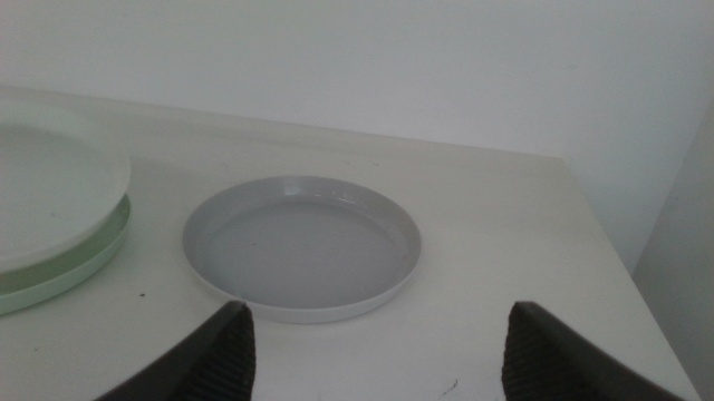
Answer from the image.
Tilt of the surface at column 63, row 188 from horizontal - 12°
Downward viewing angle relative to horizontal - 30°
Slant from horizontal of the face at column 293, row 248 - 2°
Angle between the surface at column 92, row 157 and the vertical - 46°
